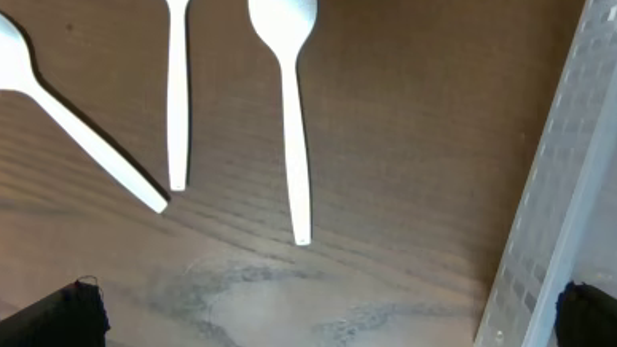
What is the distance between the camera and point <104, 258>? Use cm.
30.2cm
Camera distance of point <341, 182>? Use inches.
11.3in
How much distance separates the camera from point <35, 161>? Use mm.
298mm
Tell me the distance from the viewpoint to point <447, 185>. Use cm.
28.4cm
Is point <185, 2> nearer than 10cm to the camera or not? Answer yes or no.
no
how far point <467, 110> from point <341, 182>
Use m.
0.079m
